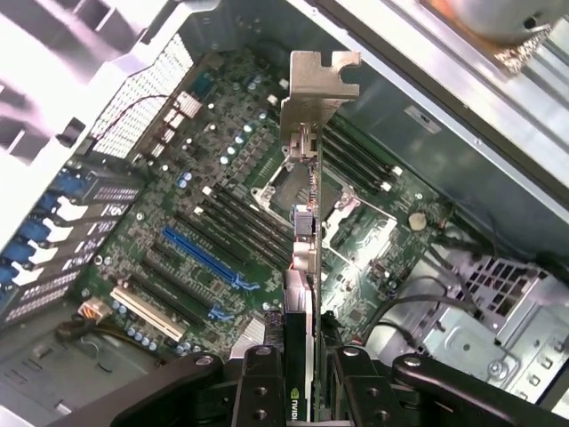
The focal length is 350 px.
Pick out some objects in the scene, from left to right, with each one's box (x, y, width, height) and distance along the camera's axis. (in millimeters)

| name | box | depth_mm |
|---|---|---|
| black cable | [54, 316, 42, 26] | 312 |
| green motherboard | [79, 49, 372, 309] | 364 |
| black cable | [92, 322, 85, 42] | 361 |
| black cable | [362, 294, 115, 52] | 329 |
| black cable | [376, 320, 42, 30] | 399 |
| black cable | [429, 246, 48, 61] | 397 |
| black cable | [432, 234, 63, 23] | 399 |
| black cable | [455, 199, 46, 60] | 373 |

